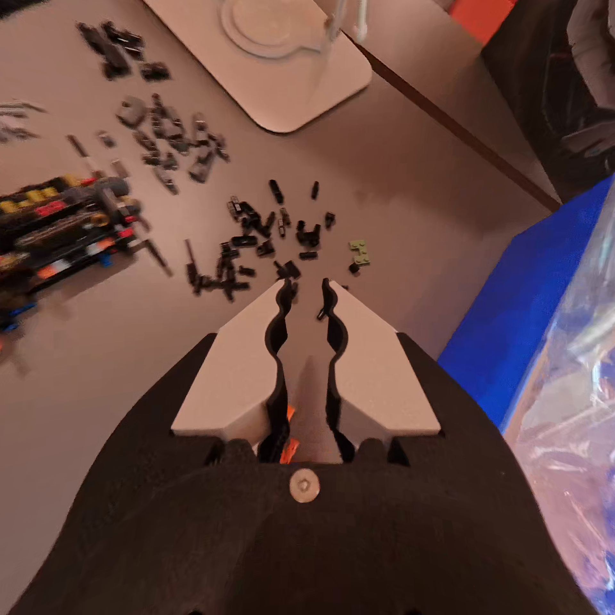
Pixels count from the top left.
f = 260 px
[request] Estimate the camera's range to pixel (530, 15). Report lengths in centimeters.
[reply] 29.5 cm
[request] If you measured from the camera, would pixel (343, 455) or pixel (251, 150) be closer?
[reply] pixel (343, 455)
[request] Measure the straight-line distance from pixel (145, 371) to pixel (276, 345). Report lengths in centimeters.
[reply] 14.4 cm
[request] Please tell me whether pixel (145, 371) or pixel (550, 241) is farther from the camera.
[reply] pixel (550, 241)
